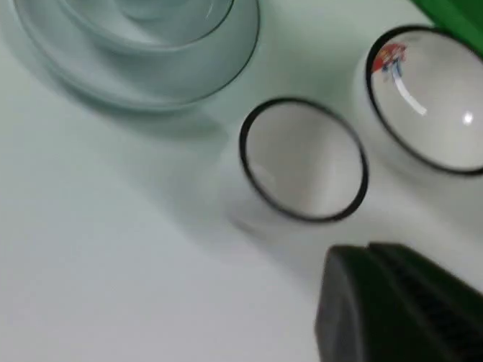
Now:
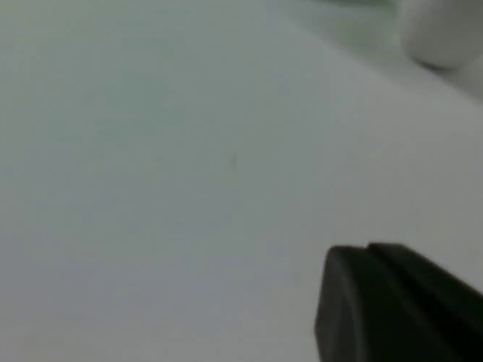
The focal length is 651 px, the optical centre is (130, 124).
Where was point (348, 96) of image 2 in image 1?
[152, 278]
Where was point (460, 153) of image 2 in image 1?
[240, 337]
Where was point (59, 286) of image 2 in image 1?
out of view
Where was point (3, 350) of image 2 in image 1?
out of view
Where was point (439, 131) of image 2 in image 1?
[228, 311]
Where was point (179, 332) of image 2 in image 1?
out of view
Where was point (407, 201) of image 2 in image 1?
out of view
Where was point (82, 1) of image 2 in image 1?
out of view
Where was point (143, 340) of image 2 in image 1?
out of view
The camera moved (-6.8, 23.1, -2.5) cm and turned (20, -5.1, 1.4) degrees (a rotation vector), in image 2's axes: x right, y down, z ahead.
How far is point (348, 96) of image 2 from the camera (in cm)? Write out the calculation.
In image 1: (152, 278)
Lens distortion: small
Corrected for the turn = (152, 278) rotated by (-20, 5.1, -1.4) degrees = (227, 553)
Shift in y = 553 − 96 = 457 px
Pixels from centre = 553 − 124 = 429 px
Depth = (focal length × move down − pixels from centre × move ahead) ÷ shift = (651 × 23.1 − 429 × (-2.5)) ÷ 457 = (15038.1 − (-1072.5)) ÷ 457 = 16110.6 ÷ 457 = 35.3 cm
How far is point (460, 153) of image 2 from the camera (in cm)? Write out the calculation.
In image 1: (240, 337)
Lens distortion: small
Corrected for the turn = (240, 337) rotated by (-20, 5.1, -1.4) degrees = (341, 640)
Shift in y = 640 − 153 = 487 px
Pixels from centre = 640 − 124 = 516 px
Depth = (focal length × move down − pixels from centre × move ahead) ÷ shift = (651 × 23.1 − 516 × (-2.5)) ÷ 487 = (15038.1 − (-1290)) ÷ 487 = 16328.1 ÷ 487 = 33.5 cm
